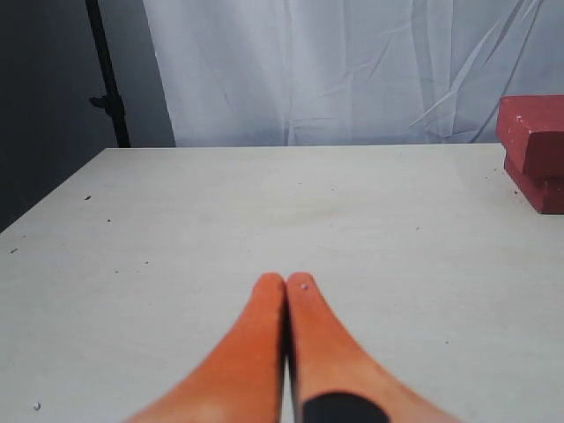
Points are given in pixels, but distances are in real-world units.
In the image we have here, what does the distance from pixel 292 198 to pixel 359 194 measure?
85mm

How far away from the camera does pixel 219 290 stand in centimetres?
40.7

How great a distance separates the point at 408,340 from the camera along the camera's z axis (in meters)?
0.340

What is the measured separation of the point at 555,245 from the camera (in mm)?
434

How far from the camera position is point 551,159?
460 millimetres

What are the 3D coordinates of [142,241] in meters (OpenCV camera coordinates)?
(-0.156, 0.056, 0.490)

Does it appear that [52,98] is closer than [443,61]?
No

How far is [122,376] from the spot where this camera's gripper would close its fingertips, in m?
0.266

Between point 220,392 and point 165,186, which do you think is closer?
point 220,392

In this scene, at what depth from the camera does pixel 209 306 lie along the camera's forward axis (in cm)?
39.0

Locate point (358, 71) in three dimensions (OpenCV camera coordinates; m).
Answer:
(0.121, -0.186, 0.674)

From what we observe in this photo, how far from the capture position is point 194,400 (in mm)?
63

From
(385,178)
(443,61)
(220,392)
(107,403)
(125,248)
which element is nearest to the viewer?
(220,392)

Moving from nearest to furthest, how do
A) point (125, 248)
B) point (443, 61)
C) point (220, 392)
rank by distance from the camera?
point (220, 392), point (125, 248), point (443, 61)

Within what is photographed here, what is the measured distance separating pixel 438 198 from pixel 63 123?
27.27 inches

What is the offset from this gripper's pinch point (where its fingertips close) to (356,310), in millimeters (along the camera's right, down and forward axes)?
(63, 70, 252)

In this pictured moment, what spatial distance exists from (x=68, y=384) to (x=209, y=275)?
0.484 feet

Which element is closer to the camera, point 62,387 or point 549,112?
point 62,387

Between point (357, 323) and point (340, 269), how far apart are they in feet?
0.235

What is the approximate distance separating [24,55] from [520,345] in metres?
0.854

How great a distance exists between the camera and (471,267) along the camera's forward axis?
1.354 feet

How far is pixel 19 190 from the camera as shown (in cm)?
84.2

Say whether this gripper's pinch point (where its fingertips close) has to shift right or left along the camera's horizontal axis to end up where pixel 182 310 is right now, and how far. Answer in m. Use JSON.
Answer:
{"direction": "left", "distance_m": 0.089}

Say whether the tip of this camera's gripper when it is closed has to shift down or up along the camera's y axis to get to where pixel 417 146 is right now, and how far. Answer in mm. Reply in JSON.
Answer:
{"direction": "up", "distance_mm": 102}

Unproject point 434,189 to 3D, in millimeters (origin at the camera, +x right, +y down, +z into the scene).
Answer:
(194, -4, 548)

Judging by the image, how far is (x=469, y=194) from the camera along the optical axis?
531 mm

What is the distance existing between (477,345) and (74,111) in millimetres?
777
